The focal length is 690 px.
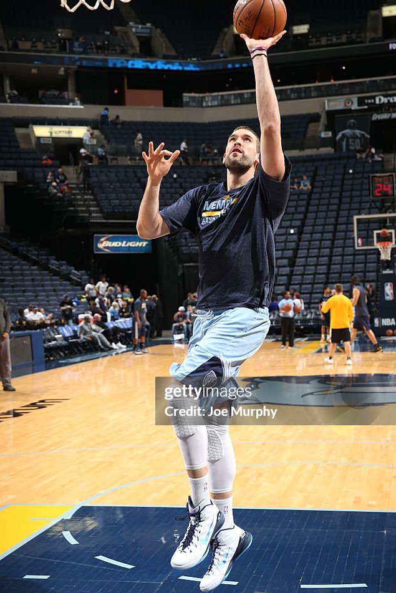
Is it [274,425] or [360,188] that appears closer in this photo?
[274,425]

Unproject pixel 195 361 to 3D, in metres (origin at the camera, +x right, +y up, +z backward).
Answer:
(-0.01, -0.30, -3.22)

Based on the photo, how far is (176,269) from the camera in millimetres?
26233

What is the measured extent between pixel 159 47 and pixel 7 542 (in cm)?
3543

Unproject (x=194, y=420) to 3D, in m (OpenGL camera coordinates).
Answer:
(-0.02, -0.58, -3.24)

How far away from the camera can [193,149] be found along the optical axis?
102ft

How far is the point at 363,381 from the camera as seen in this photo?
1206 cm

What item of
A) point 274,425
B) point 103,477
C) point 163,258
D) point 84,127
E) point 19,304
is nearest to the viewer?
point 103,477

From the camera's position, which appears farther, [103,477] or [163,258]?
[163,258]

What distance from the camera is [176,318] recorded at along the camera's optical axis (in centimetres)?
2158

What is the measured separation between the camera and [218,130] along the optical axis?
3438 cm

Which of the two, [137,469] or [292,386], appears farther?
[292,386]

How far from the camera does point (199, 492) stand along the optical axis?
10.8 feet

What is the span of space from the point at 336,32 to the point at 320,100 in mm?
4991

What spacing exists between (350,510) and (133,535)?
1760 mm

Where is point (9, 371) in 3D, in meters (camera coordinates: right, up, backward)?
(-3.38, -1.34, -12.33)

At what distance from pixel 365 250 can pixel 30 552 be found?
70.9 feet

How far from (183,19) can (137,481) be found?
36.6 m

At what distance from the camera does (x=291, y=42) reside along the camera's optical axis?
35855 mm

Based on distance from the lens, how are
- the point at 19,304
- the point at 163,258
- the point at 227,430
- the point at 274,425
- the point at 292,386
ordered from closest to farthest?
the point at 227,430 → the point at 274,425 → the point at 292,386 → the point at 19,304 → the point at 163,258

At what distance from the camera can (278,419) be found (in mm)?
9316

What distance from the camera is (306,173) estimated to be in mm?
29506

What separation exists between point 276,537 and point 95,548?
4.31 ft
